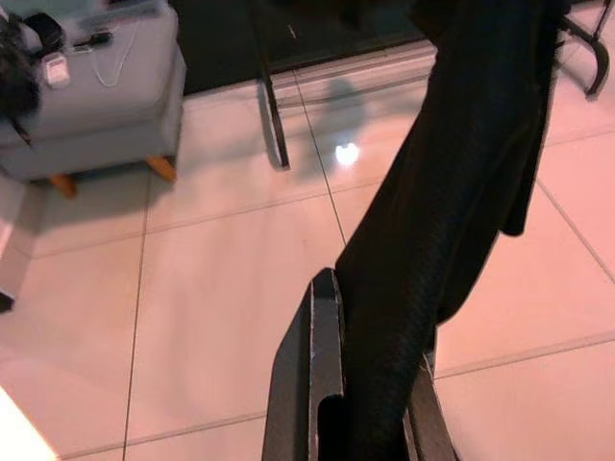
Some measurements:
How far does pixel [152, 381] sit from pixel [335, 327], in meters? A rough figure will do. My estimate is 0.89 m.
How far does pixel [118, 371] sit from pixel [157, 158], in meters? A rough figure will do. My estimate is 0.55 m.
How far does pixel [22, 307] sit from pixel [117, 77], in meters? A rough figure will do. My estimate is 0.61 m.
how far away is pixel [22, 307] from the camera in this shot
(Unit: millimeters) Depth: 962 mm.
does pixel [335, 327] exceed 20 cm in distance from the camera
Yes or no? no
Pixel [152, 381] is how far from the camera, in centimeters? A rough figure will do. Looks like 84 cm.
